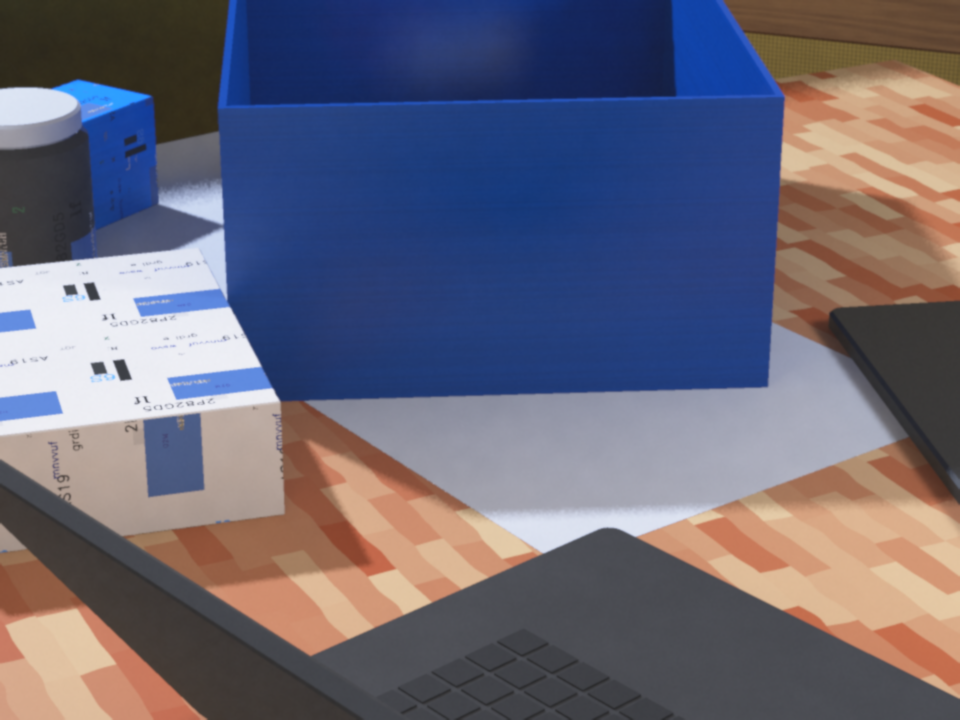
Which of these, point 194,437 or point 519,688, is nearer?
point 519,688

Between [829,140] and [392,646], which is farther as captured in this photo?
[829,140]

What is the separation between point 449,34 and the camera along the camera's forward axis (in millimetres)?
1596

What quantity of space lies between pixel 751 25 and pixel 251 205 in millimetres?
1931

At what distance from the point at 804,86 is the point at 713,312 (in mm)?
591

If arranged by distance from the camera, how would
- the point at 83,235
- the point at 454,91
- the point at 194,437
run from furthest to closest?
the point at 454,91 → the point at 83,235 → the point at 194,437

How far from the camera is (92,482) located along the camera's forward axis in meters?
1.105

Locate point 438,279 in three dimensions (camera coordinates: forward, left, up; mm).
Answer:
(1243, 23, 44)

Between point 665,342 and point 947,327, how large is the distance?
0.597 feet

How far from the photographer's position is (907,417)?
1.224 meters

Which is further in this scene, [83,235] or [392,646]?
[83,235]

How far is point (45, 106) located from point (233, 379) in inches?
12.28

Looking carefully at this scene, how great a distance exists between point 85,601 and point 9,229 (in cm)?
51.1

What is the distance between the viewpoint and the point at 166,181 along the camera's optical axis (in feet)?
5.246

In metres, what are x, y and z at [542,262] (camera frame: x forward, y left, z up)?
(1.243, -0.034, 0.053)

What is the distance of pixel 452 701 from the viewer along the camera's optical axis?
0.961 metres

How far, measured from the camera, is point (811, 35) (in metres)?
3.026

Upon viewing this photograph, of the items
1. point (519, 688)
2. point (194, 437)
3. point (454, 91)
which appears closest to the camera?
point (519, 688)

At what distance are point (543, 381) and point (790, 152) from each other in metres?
0.461

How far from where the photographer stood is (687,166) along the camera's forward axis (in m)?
1.227

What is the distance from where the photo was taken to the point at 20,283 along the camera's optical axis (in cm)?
125.7

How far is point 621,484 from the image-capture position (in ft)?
3.851

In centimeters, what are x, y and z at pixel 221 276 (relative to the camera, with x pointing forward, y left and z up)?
(143.6, 16.2, 5.2)
